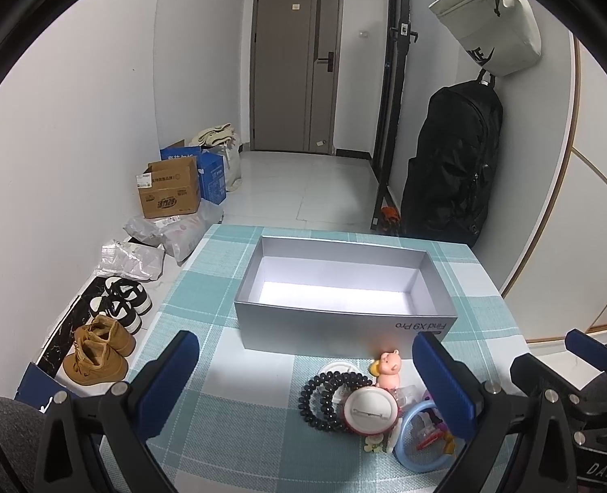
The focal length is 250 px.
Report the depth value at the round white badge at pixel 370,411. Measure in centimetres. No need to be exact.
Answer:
15
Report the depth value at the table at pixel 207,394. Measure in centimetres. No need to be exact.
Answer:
17
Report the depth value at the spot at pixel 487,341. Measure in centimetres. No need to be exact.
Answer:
22
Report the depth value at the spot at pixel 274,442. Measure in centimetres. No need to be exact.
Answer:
14
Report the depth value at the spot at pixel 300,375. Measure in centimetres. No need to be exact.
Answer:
19
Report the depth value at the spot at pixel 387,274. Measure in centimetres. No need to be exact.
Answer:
27
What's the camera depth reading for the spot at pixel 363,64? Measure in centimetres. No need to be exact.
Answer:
186
